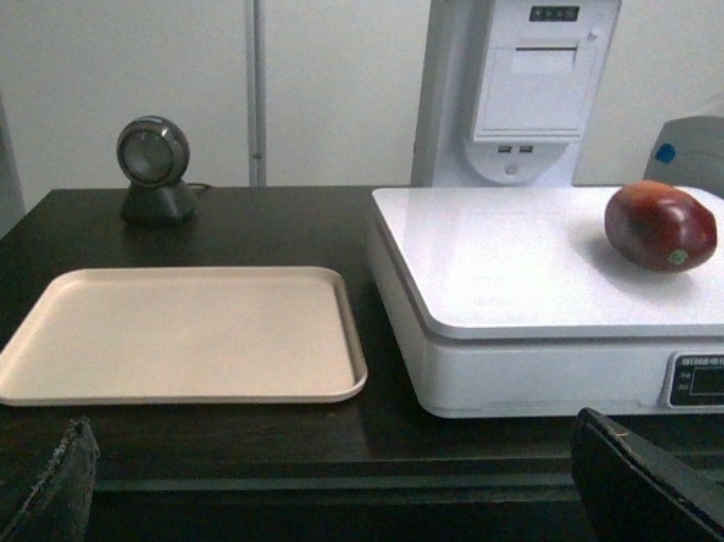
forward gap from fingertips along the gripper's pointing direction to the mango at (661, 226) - 300 millimetres.
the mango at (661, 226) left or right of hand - Right.
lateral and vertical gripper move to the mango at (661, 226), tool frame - Right: 261 millimetres, down: 82 millimetres.
